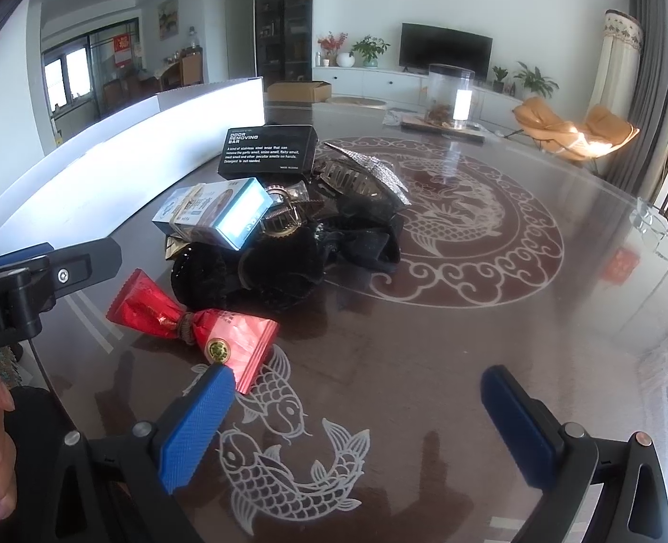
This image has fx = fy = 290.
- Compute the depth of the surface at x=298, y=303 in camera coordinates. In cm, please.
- ~19.4 centimetres.
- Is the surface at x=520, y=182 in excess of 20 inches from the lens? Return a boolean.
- False
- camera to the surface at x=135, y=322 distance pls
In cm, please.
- ~15.6 centimetres.
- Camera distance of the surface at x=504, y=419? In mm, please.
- ~78 millimetres.
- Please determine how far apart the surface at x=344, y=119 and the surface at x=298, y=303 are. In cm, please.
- ~45.4 centimetres.
